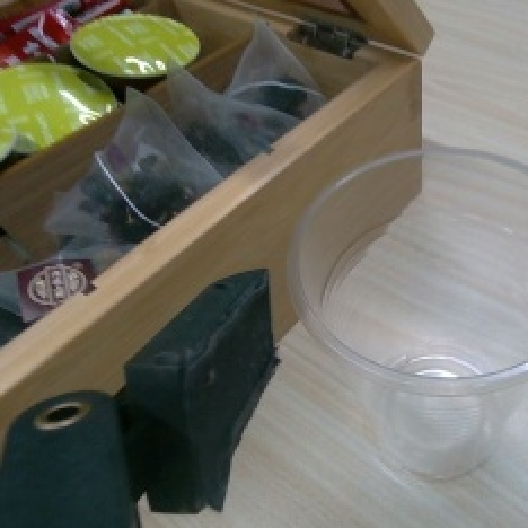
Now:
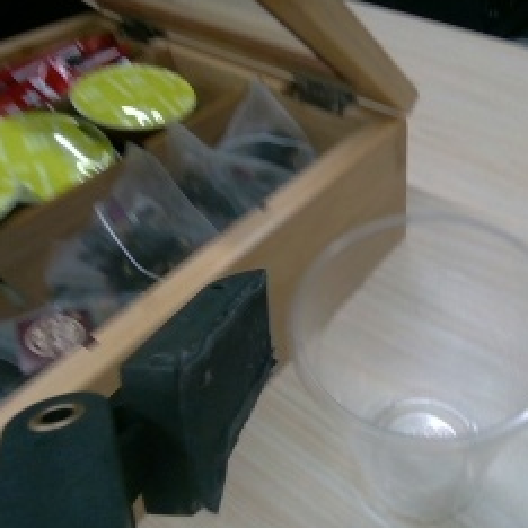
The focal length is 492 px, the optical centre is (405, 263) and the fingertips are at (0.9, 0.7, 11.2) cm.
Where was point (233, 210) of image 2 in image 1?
[239, 158]
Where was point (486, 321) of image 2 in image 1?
[505, 269]
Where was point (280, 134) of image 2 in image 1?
[289, 80]
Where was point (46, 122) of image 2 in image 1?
[46, 73]
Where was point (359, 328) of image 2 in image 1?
[372, 281]
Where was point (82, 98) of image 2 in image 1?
[82, 46]
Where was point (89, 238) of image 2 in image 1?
[90, 187]
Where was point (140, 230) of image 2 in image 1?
[142, 178]
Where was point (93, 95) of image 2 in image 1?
[94, 44]
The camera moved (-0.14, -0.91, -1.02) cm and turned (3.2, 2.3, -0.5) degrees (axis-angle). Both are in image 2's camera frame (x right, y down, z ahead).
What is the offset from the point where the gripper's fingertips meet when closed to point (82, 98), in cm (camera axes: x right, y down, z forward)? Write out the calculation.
In image 1: (82, 46)
Lens distortion: small
With the camera's turn undone = (82, 46) rotated by (-3.2, -2.3, 0.5) degrees = (63, 70)
Parallax in y = 70 - 98 = -28 px
Pixels from centre = 70 - 263 = -193 px
Depth = (focal length * move down - pixels from centre * move ahead) / parallax = (492 * (-0.91) - (-193) * (-1.02)) / (-28) = (-447.72 - 196.86) / (-28) = -644.58 / (-28) = 23.0 cm
Right of the camera: about -15.3 cm
Down from the camera: about -7.8 cm
Offset = (right, down, depth) - fingertips = (-15.3, -7.8, 23.0) - (0.9, 0.7, 11.2) = (-16.2, -8.5, 11.8) cm
Would closing now pinch that exact spot? no
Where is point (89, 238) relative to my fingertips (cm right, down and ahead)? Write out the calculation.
In image 1: (90, 187)
Lens distortion: small
With the camera's turn undone = (90, 187) rotated by (-3.2, -2.3, 0.5) degrees = (64, 210)
Parallax in y = 210 - 238 = -28 px
Pixels from centre = 210 - 263 = -53 px
Depth = (focal length * move down - pixels from centre * move ahead) / parallax = (492 * (-0.91) - (-53) * (-1.02)) / (-28) = (-447.72 - 54.06) / (-28) = -501.78 / (-28) = 17.9 cm
Right of the camera = (x - centre x) * depth / focal length = (89 - 405) * 17.9 / 492 = -11.5 cm
Down from the camera = (y - centre y) * depth / focal length = (238 - 263) * 17.9 / 492 = -0.9 cm
Offset = (right, down, depth) - fingertips = (-11.5, -0.9, 17.9) - (0.9, 0.7, 11.2) = (-12.4, -1.6, 6.7) cm
Would closing now pinch that exact spot? no
